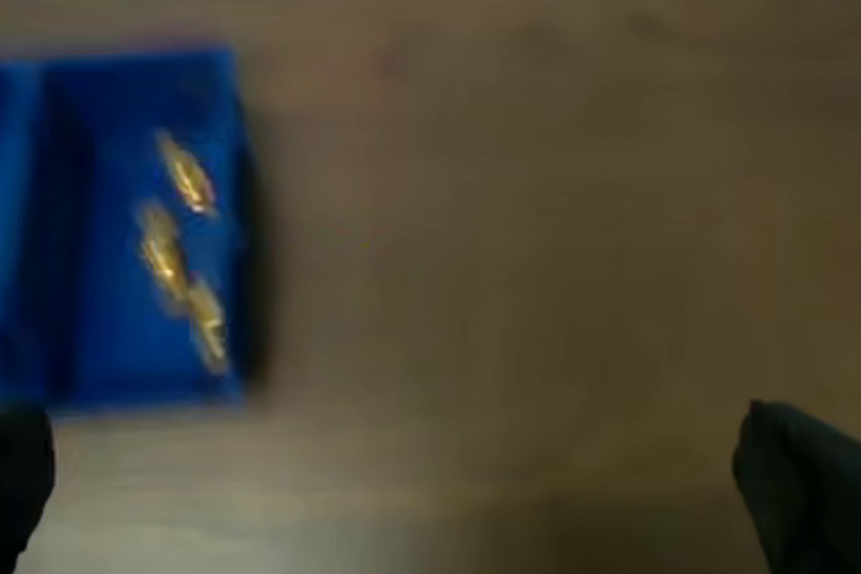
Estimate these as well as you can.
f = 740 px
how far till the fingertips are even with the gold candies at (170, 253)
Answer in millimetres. 242 mm
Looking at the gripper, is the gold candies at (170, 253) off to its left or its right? left
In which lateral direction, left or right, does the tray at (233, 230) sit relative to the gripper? left
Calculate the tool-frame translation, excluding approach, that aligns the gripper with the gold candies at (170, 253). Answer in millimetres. left: 125 mm, down: 142 mm
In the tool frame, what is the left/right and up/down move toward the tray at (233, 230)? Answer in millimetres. left: 77 mm, down: 98 mm
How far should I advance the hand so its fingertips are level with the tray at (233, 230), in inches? 7.7 in
